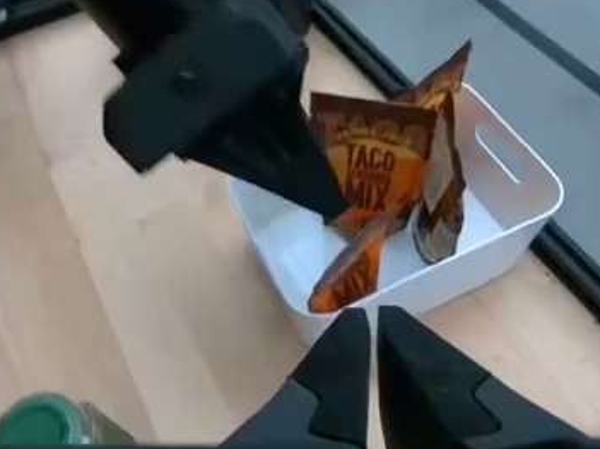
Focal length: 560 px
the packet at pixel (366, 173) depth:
389 mm
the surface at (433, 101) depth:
374 mm
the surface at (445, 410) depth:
65 mm
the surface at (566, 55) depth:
1782 mm
